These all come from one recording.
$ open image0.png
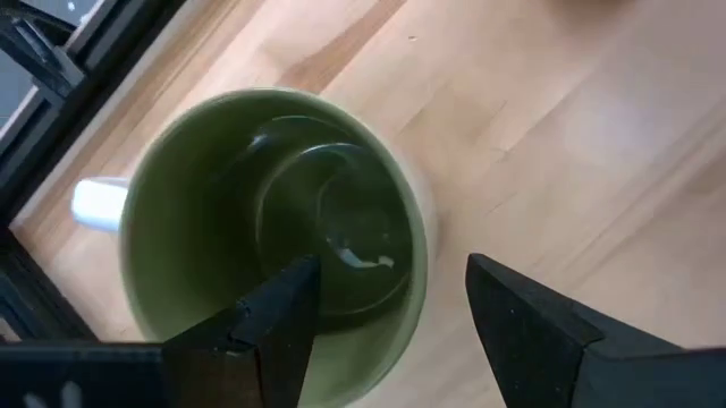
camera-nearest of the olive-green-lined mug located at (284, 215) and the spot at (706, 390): spot at (706, 390)
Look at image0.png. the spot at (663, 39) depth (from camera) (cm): 15.7
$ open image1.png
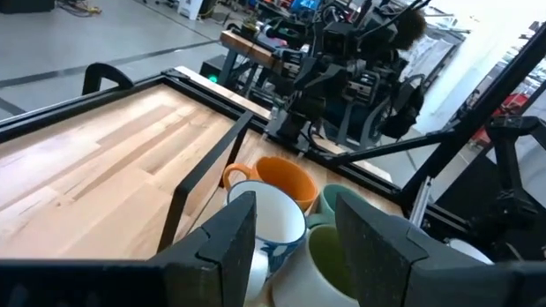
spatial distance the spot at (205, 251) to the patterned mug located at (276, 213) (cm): 24.7
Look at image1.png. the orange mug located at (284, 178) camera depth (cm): 40.3
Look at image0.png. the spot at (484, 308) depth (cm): 9.3
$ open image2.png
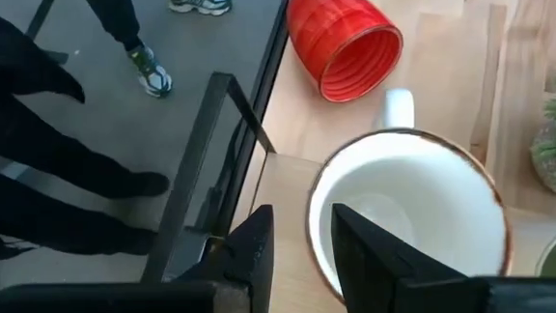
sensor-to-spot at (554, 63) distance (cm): 32.1
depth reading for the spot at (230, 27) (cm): 144.7
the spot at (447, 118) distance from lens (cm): 32.0
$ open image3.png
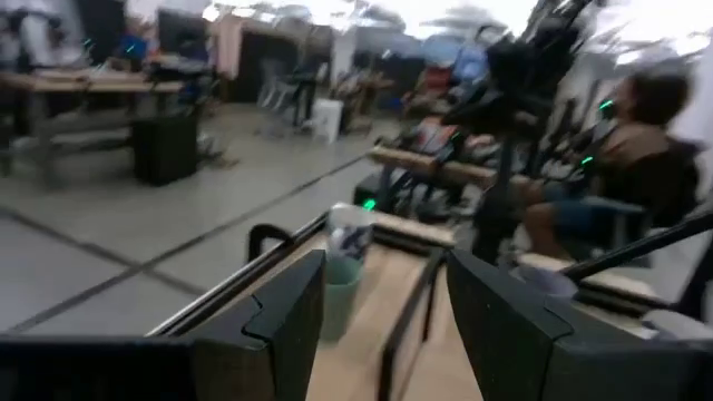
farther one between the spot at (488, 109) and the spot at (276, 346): spot at (488, 109)
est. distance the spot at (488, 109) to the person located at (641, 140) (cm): 164.5
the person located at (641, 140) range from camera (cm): 167.1
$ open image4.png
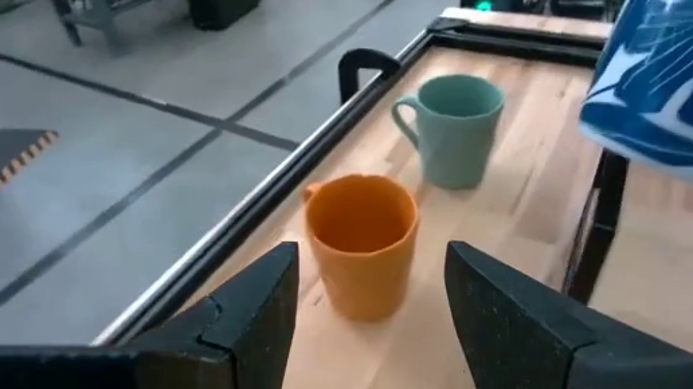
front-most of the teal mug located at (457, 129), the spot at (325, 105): teal mug located at (457, 129)
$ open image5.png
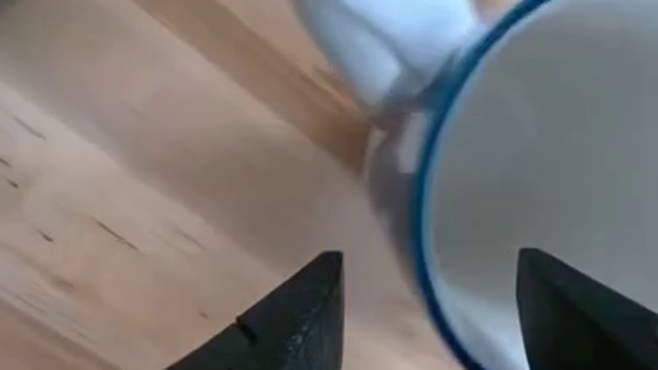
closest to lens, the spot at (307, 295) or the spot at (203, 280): spot at (307, 295)
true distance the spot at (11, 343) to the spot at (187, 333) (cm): 5.5
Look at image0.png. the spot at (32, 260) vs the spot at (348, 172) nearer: spot at (348, 172)
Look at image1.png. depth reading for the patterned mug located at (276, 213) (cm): 30.5
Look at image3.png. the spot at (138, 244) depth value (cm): 234.5
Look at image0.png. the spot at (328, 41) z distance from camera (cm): 18.3
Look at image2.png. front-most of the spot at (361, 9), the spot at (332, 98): spot at (361, 9)
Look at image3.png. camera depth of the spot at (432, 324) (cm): 57.5
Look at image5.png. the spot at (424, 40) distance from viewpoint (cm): 10.8
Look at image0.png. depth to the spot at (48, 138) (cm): 20.8
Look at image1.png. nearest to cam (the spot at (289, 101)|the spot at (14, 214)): spot at (14, 214)
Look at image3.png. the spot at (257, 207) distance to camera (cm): 320.6
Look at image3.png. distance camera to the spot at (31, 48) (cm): 291.0
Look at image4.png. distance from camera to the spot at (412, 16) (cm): 325.9
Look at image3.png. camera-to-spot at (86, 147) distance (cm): 364.4
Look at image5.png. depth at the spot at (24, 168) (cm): 18.2
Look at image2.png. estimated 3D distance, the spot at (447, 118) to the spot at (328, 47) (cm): 14.9
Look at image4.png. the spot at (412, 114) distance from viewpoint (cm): 60.1
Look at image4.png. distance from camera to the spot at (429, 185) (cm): 48.9
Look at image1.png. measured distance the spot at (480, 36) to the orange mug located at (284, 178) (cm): 523.2
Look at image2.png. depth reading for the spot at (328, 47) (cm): 26.9
